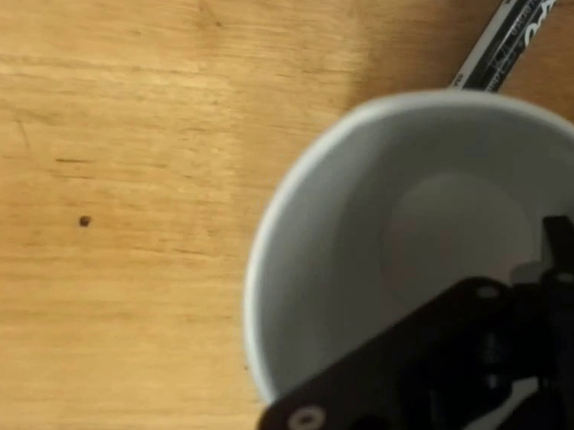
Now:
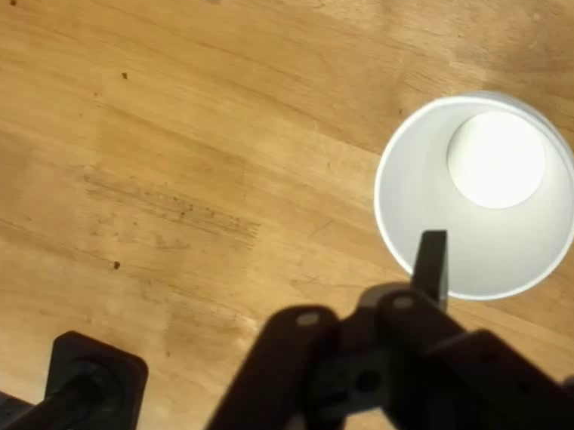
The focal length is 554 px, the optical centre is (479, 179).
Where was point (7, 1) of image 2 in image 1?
[72, 222]
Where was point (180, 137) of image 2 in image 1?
hidden
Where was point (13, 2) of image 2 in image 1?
[84, 222]
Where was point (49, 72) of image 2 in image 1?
[176, 319]
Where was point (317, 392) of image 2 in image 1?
on the gripper
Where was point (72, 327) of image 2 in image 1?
out of view
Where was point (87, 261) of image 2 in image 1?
out of view
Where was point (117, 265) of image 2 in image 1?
out of view
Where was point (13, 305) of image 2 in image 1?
out of view
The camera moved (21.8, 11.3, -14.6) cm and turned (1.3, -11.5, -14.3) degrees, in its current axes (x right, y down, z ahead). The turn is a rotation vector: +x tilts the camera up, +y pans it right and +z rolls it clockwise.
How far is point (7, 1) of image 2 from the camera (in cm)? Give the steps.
In image 1: (72, 222)
Lens distortion: small
Corrected for the turn = (72, 222) rotated by (-1.3, 11.5, 14.3) degrees = (222, 151)
Shift in x = 222 - 7 = 215 px
Pixels from centre = 222 - 479 = -257 px
Depth = (focal length * move right - pixels from centre * move ahead) / shift = (554 * 21.8 - (-257) * (-14.6)) / 215 = (12077.2 - 3752.2) / 215 = 8325 / 215 = 38.7 cm
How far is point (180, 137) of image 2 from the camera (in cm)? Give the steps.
In image 1: hidden, so can't triangulate
Depth by eye ~ 39.4 cm
